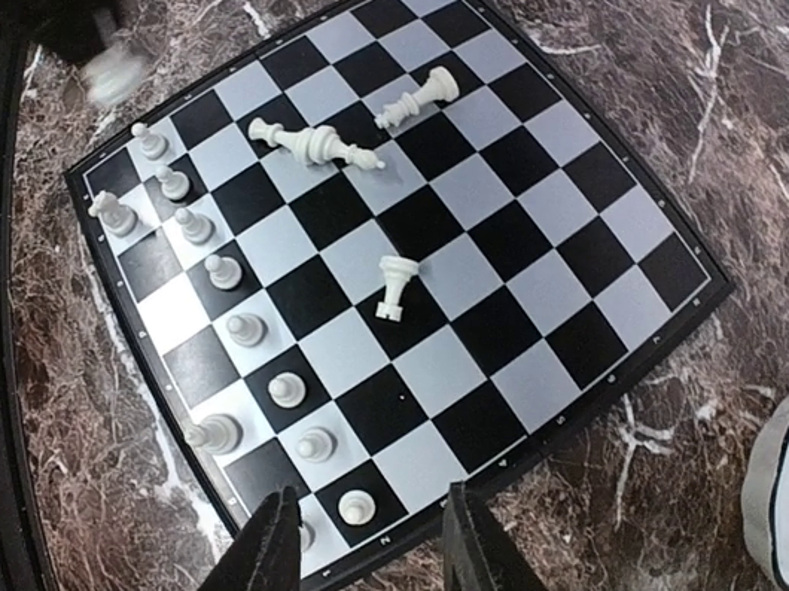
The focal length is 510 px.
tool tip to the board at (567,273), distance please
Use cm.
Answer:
Something like 17.6 centimetres.
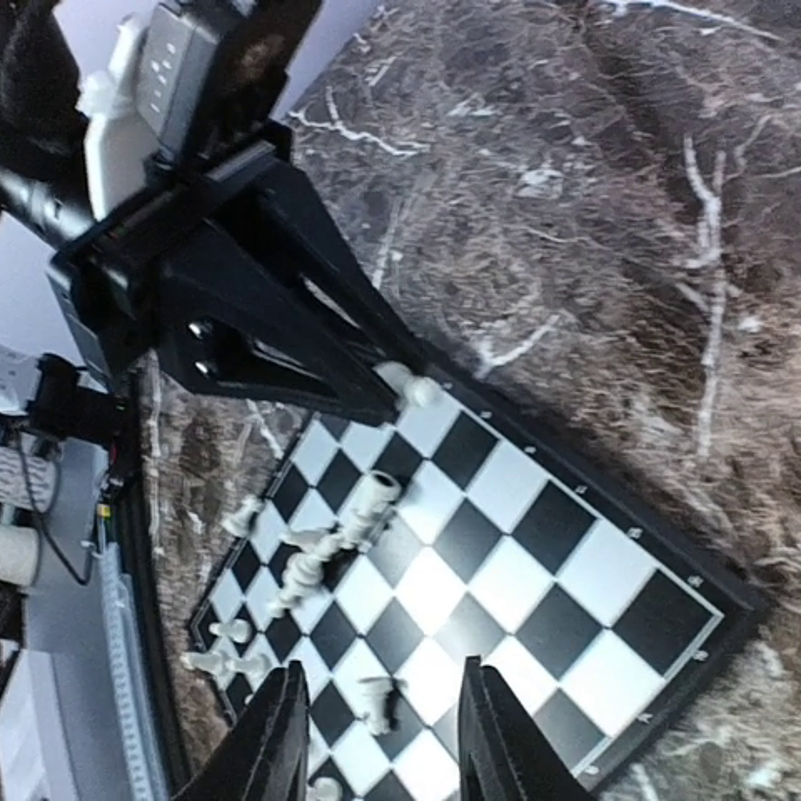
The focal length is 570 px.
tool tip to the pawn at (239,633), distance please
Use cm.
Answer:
Something like 29.2 centimetres.
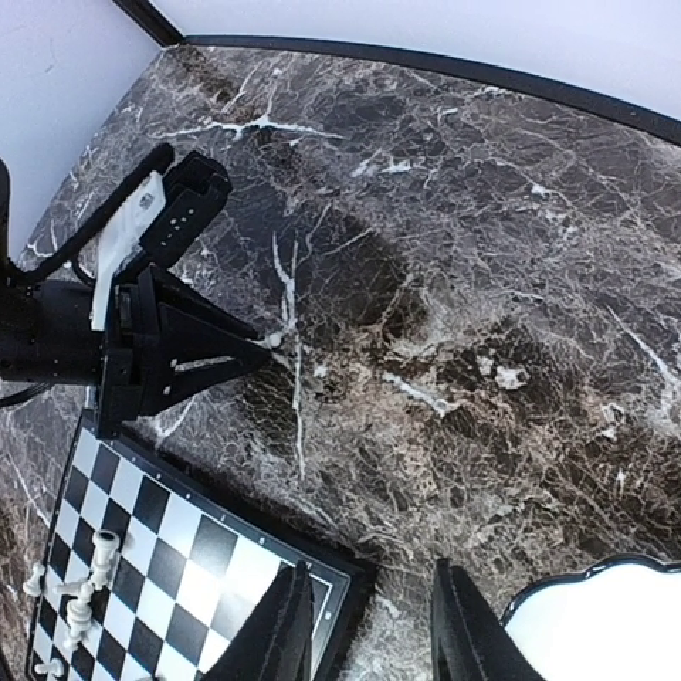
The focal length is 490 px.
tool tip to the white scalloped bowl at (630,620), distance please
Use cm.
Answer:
Something like 13.2 centimetres.
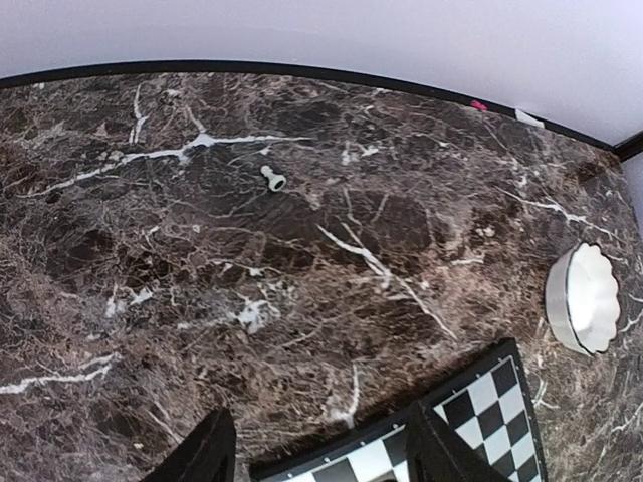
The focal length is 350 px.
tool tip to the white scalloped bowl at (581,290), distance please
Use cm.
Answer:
Something like 43.6 centimetres.
